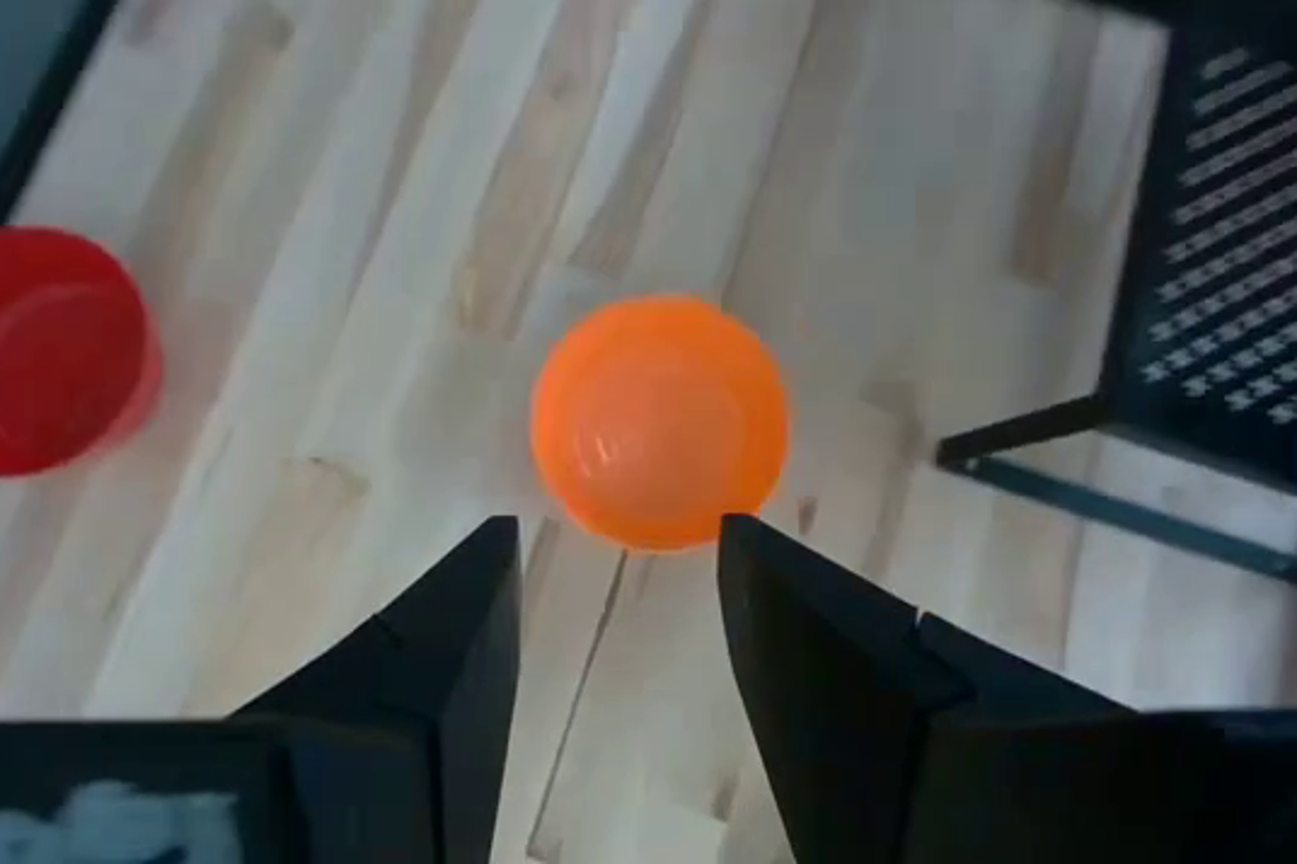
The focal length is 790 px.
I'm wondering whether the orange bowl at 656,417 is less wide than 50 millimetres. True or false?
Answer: False.
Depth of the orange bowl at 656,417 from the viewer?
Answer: 16.0 inches.
